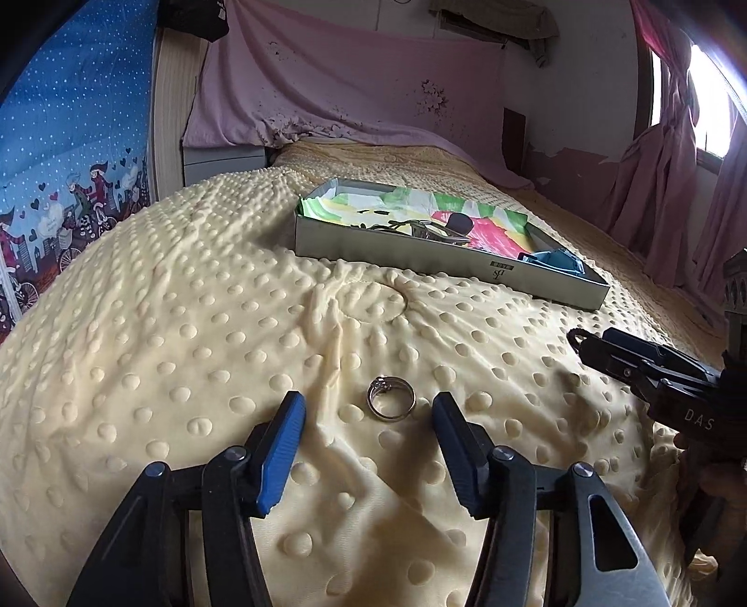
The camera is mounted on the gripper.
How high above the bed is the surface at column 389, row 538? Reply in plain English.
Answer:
Its height is 0.0 cm.
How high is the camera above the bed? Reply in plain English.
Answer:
The camera is at 10.4 cm.
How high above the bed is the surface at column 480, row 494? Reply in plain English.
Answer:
Its height is 3.5 cm.
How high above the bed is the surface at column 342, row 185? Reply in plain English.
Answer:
It's 1.8 cm up.
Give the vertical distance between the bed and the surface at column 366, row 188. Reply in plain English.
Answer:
It's 1.7 cm up.
